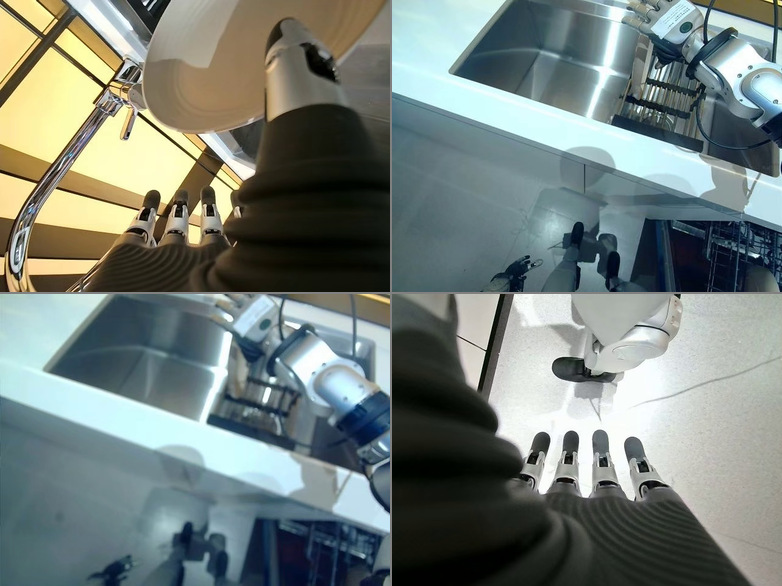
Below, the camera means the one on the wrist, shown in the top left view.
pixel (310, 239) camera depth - 42 mm
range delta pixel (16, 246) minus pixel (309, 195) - 213 mm
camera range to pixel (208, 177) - 655 mm
